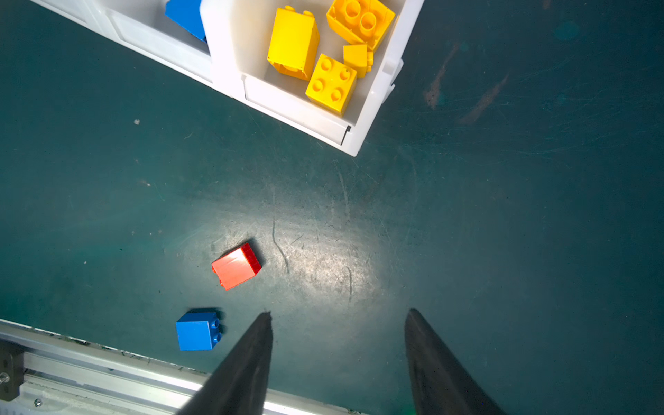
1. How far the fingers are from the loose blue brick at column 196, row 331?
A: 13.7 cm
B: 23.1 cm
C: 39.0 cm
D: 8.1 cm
B
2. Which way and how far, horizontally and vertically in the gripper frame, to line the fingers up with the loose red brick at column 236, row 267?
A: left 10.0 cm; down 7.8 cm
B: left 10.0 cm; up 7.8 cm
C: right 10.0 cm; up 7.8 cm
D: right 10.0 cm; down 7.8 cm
A
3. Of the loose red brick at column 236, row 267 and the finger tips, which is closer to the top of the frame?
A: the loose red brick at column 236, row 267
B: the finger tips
A
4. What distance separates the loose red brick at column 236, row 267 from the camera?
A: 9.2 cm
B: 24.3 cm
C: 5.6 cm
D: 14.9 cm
B
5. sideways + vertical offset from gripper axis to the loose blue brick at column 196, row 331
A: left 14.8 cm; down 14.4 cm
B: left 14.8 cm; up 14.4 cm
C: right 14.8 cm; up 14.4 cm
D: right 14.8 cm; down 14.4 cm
A
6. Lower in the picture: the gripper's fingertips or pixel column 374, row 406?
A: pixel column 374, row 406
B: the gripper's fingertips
A
